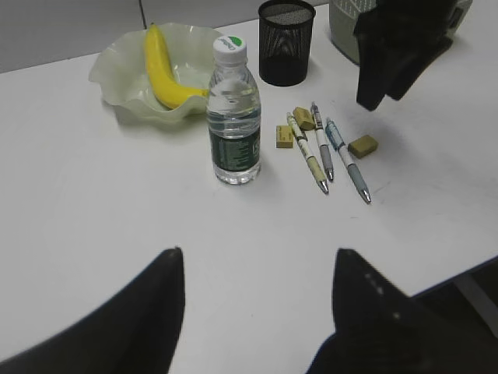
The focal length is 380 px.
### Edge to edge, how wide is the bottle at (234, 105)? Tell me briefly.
Maybe 54 mm.

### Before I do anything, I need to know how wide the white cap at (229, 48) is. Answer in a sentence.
I'd say 29 mm.

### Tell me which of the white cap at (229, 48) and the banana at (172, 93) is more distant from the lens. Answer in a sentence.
The banana lies farther out.

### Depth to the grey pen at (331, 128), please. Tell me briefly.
Depth: 509 mm.

